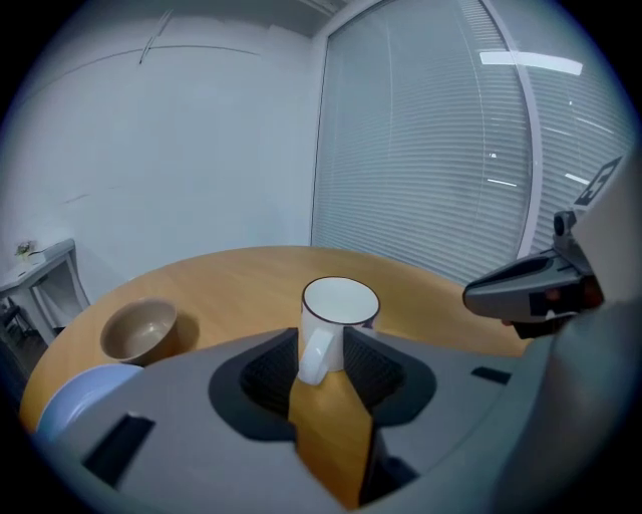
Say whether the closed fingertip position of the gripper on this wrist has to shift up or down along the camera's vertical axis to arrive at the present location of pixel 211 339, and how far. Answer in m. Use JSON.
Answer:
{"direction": "down", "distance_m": 0.045}

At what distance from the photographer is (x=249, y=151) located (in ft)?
2.513

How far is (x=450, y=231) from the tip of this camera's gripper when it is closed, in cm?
54.8

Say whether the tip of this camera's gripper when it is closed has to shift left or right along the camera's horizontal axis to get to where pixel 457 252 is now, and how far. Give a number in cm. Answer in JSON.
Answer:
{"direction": "right", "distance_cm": 45.1}

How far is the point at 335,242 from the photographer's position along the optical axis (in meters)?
0.913

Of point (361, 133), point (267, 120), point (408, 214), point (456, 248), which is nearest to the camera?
point (456, 248)

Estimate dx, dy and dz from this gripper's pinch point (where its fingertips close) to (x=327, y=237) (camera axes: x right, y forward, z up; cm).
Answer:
(3.7, 86.0, 17.8)

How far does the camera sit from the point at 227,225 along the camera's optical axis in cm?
89.3

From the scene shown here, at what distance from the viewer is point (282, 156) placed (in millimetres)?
842

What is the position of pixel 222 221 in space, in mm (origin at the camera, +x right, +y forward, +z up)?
(-643, 873, 231)

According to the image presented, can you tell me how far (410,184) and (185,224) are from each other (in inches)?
50.80

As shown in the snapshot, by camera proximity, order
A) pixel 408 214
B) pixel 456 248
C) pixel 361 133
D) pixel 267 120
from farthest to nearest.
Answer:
pixel 267 120
pixel 361 133
pixel 408 214
pixel 456 248

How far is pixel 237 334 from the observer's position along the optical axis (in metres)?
0.157

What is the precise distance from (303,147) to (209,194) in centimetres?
67.6

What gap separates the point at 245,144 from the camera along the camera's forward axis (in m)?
0.741

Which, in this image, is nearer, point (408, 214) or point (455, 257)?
point (455, 257)

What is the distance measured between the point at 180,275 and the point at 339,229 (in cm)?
77.4

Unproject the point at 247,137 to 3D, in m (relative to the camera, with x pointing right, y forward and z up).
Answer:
(-0.449, 0.727, 0.734)

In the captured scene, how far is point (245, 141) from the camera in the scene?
0.734 metres

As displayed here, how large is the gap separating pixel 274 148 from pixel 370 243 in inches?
32.67

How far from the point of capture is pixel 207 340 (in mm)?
139

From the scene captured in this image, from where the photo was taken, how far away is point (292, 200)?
3.176 ft

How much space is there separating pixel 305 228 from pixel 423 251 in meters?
0.773

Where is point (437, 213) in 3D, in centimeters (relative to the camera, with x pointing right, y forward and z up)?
(41.1, 44.1, 15.2)

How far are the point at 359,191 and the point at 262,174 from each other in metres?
0.615
